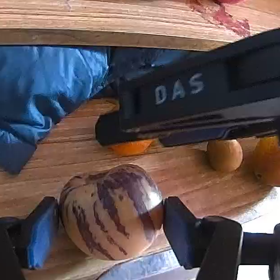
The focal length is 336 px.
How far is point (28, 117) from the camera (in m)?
0.186
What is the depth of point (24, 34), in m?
0.168
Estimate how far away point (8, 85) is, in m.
0.174
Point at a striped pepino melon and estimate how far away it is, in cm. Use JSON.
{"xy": [111, 211], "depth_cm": 12.8}
